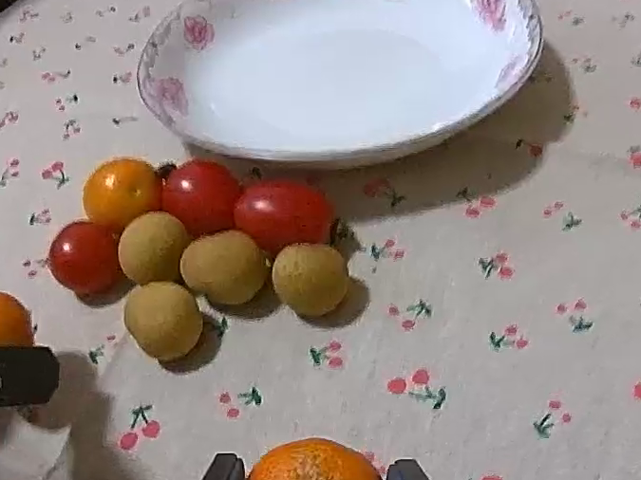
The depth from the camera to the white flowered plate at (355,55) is 33.5 cm.
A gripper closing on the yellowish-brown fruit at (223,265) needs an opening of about 2.9 cm.
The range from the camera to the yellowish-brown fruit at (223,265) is 24.3 cm.
